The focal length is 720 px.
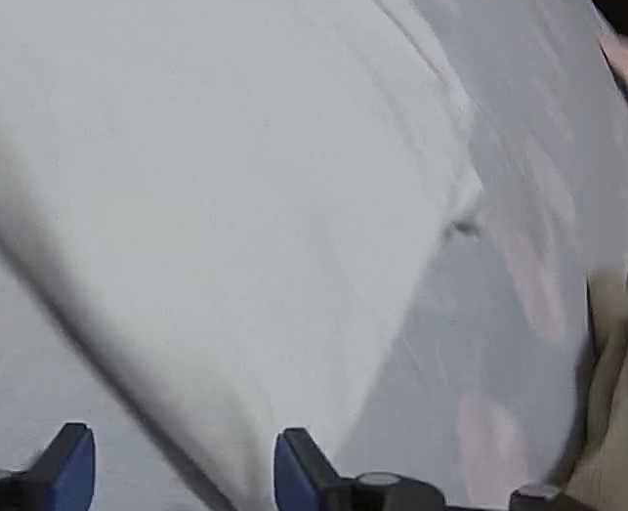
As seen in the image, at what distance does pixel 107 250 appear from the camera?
0.183 m

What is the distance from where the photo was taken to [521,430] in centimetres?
33.6

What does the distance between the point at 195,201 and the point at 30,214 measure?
0.055 meters

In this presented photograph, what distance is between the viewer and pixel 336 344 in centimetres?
23.1

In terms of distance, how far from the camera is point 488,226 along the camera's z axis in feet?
1.325

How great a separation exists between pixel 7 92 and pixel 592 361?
394mm

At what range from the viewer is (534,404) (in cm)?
36.0

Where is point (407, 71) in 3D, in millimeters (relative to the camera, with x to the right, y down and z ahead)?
(51, -97, 375)

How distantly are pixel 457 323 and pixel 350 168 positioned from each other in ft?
0.309

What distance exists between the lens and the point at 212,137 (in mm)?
232

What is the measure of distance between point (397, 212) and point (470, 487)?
11.7 centimetres

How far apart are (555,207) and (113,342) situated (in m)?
0.402

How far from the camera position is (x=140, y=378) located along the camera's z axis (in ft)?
0.584

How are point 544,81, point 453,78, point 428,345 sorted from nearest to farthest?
1. point 428,345
2. point 453,78
3. point 544,81

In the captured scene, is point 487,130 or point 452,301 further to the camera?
point 487,130

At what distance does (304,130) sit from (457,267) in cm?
12.2

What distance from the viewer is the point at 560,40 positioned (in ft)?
2.692

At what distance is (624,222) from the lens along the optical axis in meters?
0.658

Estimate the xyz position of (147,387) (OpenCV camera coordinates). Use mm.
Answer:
(-42, 34, 179)

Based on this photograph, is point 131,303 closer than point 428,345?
Yes

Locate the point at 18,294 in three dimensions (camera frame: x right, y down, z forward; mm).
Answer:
(-73, 10, 168)

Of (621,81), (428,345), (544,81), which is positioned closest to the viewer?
(428,345)

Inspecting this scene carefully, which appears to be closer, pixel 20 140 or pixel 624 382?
pixel 20 140
